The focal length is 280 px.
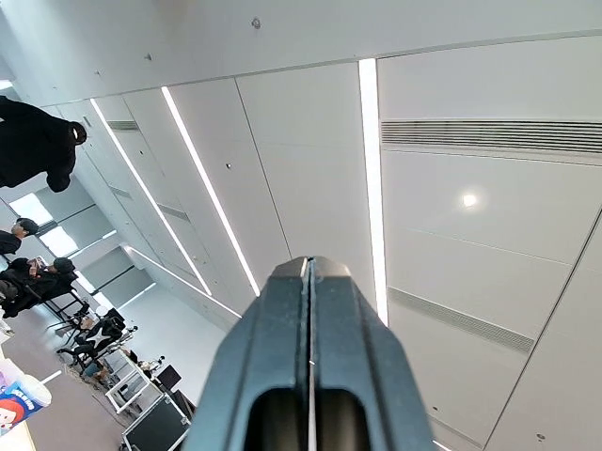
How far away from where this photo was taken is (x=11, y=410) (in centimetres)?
65.2

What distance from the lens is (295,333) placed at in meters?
0.060

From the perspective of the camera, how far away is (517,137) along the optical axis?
1296mm

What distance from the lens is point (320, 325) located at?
0.204 ft

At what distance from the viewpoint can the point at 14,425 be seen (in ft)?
2.156

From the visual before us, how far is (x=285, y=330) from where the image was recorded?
6.1 cm

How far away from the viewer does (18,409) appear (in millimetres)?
660

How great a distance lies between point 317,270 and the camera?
0.264 ft

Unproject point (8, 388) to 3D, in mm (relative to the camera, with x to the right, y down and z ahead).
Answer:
(-724, 346, 673)

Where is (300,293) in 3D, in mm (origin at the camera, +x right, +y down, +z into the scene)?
(-2, 12, 70)

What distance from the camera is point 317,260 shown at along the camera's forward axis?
0.281 ft
